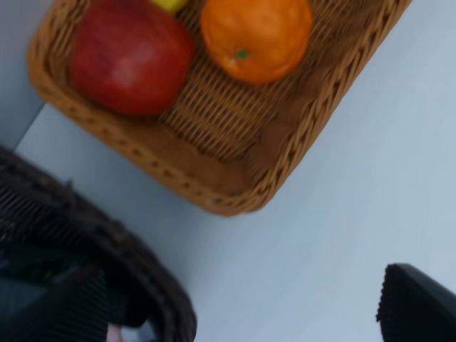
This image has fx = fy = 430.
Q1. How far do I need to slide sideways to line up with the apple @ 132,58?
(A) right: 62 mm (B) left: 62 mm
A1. (B) left: 62 mm

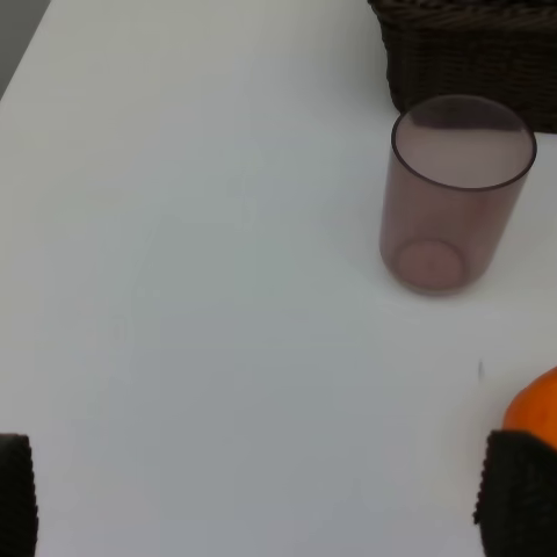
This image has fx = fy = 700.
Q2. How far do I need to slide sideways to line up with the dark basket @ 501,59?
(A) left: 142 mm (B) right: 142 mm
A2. (B) right: 142 mm

